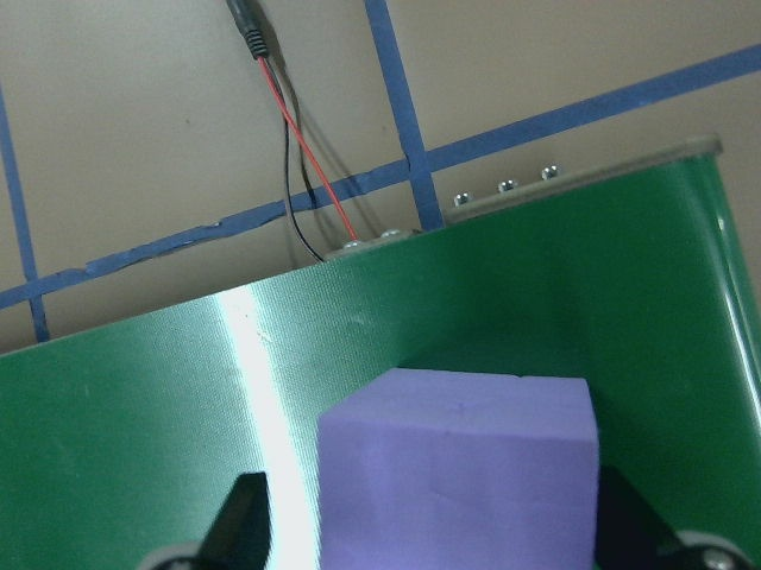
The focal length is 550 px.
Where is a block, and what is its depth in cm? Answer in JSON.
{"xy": [459, 476], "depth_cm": 12.3}
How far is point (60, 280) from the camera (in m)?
0.313
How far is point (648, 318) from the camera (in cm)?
15.8
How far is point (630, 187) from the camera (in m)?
0.158
